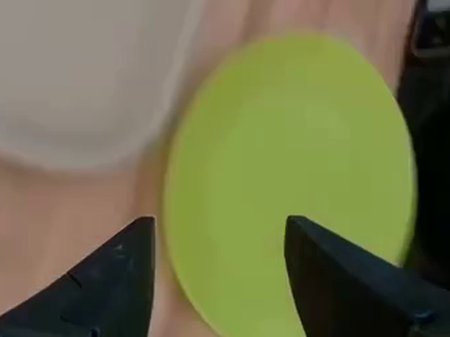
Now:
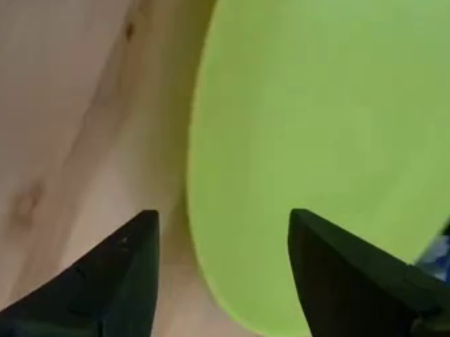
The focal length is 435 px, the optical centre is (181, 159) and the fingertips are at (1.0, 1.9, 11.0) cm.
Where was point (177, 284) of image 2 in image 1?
[182, 323]
